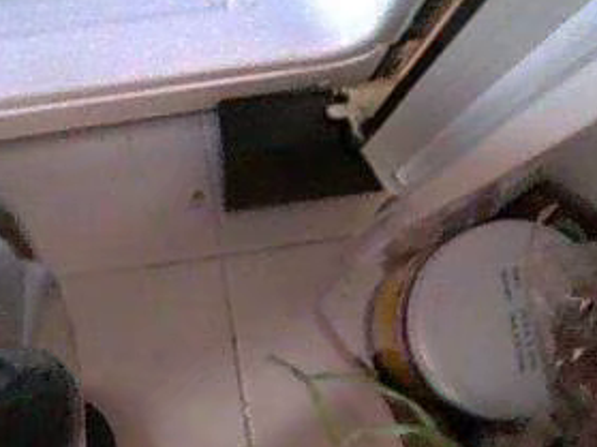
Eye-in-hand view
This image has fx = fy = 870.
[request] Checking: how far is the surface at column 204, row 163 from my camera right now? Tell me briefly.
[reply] The surface at column 204, row 163 appears at a camera distance of 22.0 in.
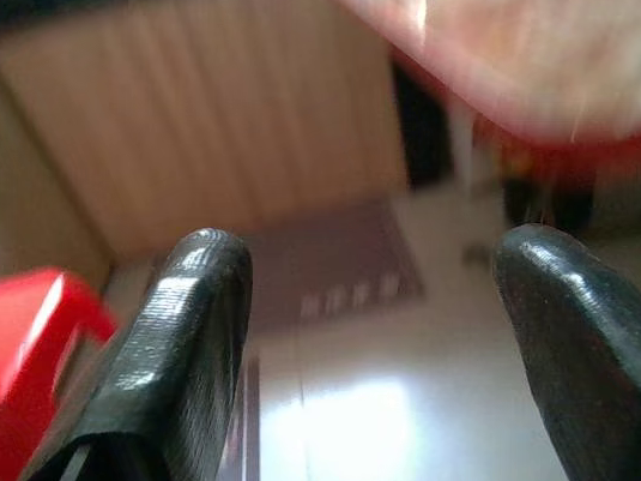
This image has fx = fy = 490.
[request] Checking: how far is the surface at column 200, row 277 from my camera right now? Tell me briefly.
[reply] The surface at column 200, row 277 appears at a camera distance of 3.1 in.
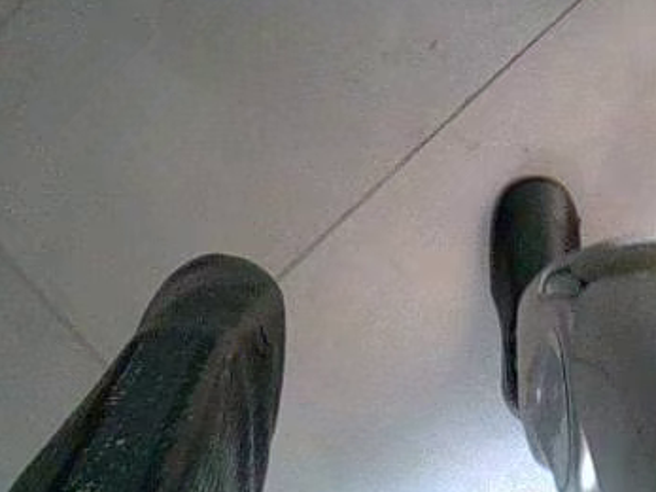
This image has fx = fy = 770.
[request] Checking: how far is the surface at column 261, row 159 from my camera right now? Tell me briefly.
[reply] The surface at column 261, row 159 appears at a camera distance of 25.2 in.
